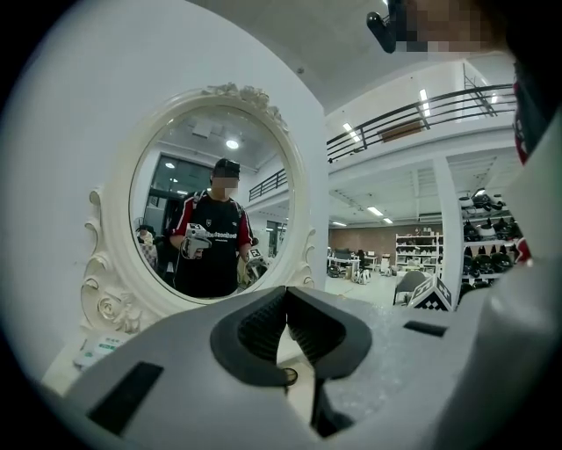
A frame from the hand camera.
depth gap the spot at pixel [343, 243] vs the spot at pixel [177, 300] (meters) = 5.39
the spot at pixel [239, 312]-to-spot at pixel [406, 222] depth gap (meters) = 4.59
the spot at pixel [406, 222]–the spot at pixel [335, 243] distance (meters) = 3.45
